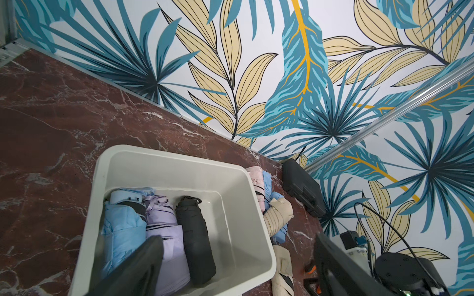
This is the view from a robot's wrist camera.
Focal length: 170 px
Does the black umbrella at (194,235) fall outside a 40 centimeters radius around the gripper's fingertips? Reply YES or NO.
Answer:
NO
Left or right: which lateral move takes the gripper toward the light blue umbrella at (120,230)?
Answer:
left
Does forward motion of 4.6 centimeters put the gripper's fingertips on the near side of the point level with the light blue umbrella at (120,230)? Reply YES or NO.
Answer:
YES
